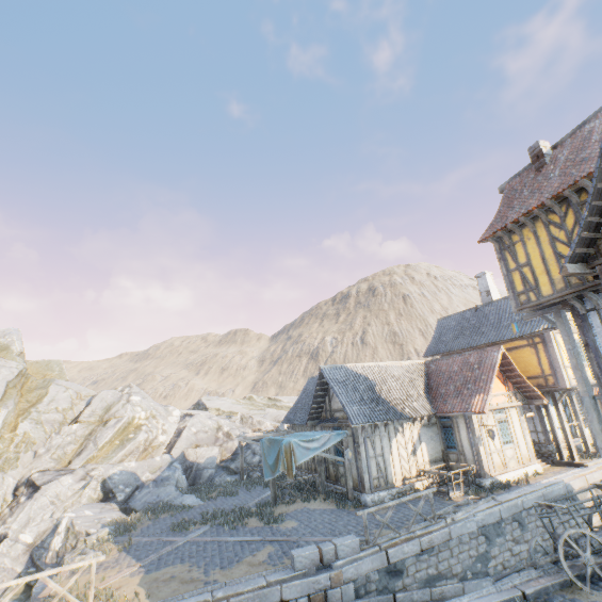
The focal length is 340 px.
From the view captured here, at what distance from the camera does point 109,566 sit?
12.4m

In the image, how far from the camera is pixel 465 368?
18.5 m

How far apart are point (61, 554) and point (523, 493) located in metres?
19.5

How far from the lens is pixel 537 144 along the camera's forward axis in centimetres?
1256

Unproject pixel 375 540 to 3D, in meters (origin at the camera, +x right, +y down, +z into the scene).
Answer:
(2.39, 7.56, 10.98)

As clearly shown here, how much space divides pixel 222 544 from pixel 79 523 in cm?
760

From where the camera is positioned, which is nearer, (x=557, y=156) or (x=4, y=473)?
(x=557, y=156)

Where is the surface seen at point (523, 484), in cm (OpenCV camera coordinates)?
(1040, 851, 1574)

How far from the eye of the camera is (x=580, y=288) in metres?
9.90

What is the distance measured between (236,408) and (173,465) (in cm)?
1640

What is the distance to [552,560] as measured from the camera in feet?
27.5

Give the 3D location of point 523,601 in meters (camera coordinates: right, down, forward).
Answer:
(4.90, 6.57, 7.52)

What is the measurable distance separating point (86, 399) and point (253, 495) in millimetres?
17824

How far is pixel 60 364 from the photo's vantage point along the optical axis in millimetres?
33283

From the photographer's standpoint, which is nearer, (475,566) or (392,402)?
(475,566)

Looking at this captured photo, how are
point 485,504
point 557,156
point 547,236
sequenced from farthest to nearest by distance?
1. point 485,504
2. point 557,156
3. point 547,236

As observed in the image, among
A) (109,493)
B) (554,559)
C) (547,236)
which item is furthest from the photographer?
(109,493)

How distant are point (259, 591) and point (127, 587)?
428 cm

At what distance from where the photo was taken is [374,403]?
58.0 feet

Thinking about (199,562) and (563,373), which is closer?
(199,562)

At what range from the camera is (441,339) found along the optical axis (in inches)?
1013

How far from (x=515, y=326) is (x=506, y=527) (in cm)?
773

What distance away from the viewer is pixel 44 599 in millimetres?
10111
